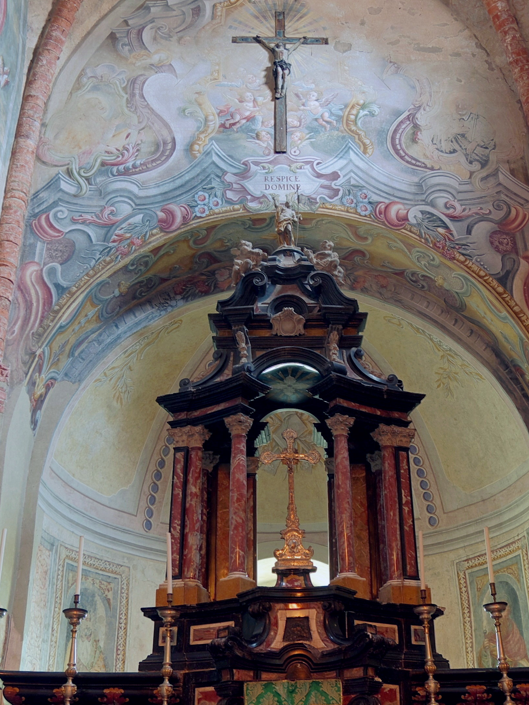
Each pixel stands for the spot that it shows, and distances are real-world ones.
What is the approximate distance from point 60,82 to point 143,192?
144 centimetres

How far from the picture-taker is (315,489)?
44.2ft

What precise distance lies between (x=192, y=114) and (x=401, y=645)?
5.89 metres

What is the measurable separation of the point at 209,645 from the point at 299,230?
16.3ft

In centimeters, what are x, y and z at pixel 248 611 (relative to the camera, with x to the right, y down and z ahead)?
(-11, 190, 785)

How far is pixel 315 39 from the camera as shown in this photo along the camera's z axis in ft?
36.5

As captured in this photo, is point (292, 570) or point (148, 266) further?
point (148, 266)

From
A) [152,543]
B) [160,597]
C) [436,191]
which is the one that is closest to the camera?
[160,597]

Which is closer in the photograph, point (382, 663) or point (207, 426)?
point (382, 663)

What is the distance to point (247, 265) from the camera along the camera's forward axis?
10.4 meters

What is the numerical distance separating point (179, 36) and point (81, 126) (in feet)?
4.98

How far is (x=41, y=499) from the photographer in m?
11.0

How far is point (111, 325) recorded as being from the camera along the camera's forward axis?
11.3m

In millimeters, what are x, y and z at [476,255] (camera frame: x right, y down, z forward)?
(2108, -961, 10341)

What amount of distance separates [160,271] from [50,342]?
1.65 meters

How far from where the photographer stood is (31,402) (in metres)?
10.1

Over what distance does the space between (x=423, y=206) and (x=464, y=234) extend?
20.8 inches

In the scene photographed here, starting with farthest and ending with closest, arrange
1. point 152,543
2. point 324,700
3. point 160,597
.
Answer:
1. point 152,543
2. point 160,597
3. point 324,700

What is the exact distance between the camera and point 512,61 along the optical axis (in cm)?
1058

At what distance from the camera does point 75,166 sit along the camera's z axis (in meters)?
10.6

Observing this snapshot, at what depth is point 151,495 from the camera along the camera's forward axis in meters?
13.0

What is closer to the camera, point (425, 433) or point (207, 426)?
point (207, 426)

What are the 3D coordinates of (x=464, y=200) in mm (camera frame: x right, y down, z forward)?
(2037, -1545, 10570)
